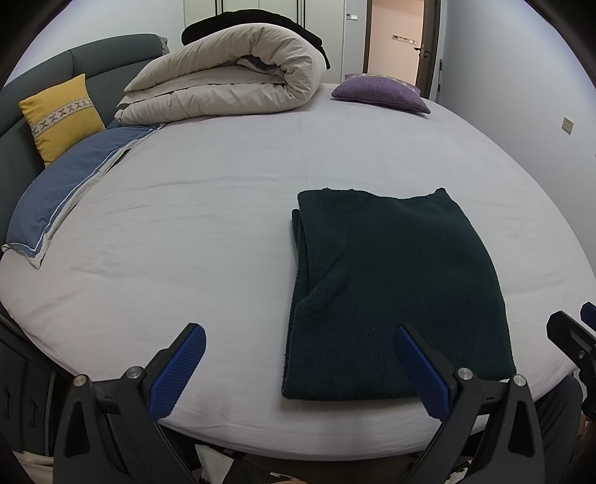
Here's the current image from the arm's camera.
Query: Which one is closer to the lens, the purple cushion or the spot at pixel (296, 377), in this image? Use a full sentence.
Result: Of the two, the purple cushion and the spot at pixel (296, 377), the one nearest the camera is the spot at pixel (296, 377).
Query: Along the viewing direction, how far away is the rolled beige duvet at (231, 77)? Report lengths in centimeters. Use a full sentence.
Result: The rolled beige duvet at (231, 77) has a depth from the camera of 61.4 cm.
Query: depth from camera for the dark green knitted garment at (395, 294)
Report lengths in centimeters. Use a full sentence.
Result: The dark green knitted garment at (395, 294) sits 19.6 cm from the camera.
